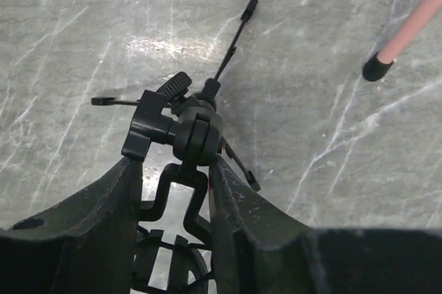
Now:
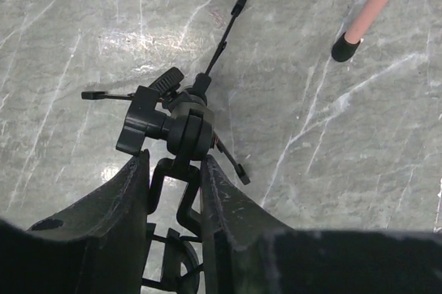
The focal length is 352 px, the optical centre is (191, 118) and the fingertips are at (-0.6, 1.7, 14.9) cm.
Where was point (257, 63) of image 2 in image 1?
[285, 78]
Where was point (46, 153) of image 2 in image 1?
[70, 155]
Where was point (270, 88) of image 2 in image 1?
[297, 104]
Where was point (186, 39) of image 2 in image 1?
[215, 51]
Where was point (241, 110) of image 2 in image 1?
[266, 125]
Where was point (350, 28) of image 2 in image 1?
[384, 48]
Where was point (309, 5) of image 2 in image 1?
[341, 22]
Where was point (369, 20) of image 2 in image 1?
[406, 40]
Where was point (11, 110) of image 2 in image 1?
[39, 112]
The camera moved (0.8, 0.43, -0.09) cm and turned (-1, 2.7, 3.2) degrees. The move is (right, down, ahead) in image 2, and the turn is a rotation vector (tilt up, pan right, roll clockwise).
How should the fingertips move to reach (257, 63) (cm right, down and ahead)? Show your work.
In image 1: (285, 78)
Lens distortion: small
With the camera's turn undone = (285, 78) rotated by (1, -2.7, -3.2) degrees = (265, 68)
Shift in x = 265 - 257 = 8 px, too small to triangulate
Depth by eye: about 34.0 cm
Right of the camera = (x - centre x) * depth / focal length = (257 - 191) * 34.0 / 352 = 6.4 cm
Down from the camera = (y - centre y) * depth / focal length = (63 - 118) * 34.0 / 352 = -5.3 cm
Offset = (right, down, depth) - fingertips = (6.4, -5.3, 34.0) - (-0.6, 1.7, 14.9) = (7.0, -7.0, 19.1) cm
Between the fingers? no
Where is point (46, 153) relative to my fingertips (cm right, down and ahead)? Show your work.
In image 1: (70, 155)
Lens distortion: small
With the camera's turn undone = (70, 155) rotated by (1, -2.7, -3.2) degrees = (54, 157)
Shift in x = 54 - 46 = 8 px, too small to triangulate
Depth by eye: about 35.5 cm
Right of the camera = (x - centre x) * depth / focal length = (46 - 191) * 35.5 / 352 = -14.6 cm
Down from the camera = (y - centre y) * depth / focal length = (153 - 118) * 35.5 / 352 = 3.5 cm
Offset = (right, down, depth) - fingertips = (-14.6, 3.5, 35.5) - (-0.6, 1.7, 14.9) = (-14.0, 1.8, 20.6) cm
Between the fingers? no
